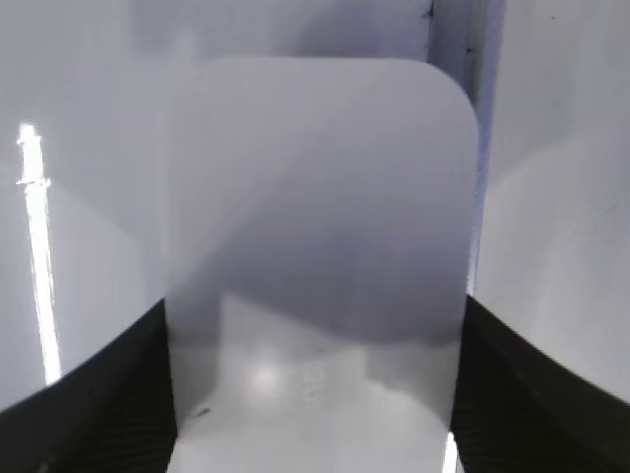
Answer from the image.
camera to the eraser at 315,197 distance pls
A. 34 inches
B. 16 inches
C. 4 inches
D. 8 inches
=> C.
